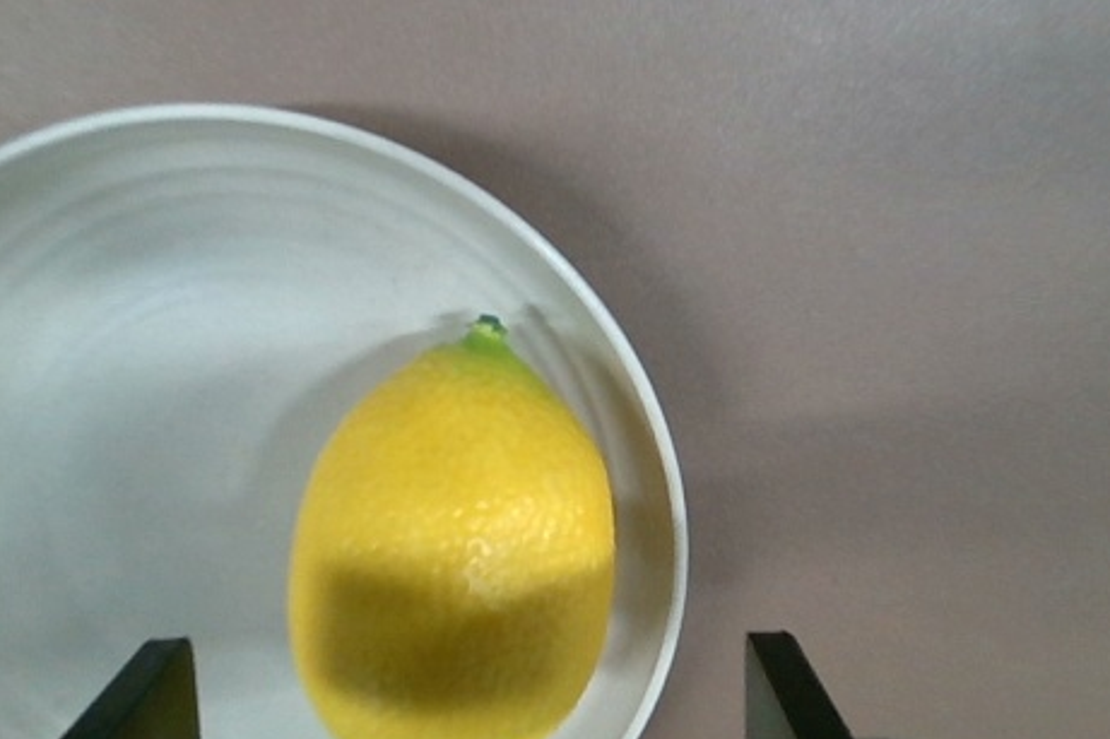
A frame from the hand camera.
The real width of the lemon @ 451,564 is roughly 7 centimetres.
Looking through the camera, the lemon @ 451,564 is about 17 centimetres away.
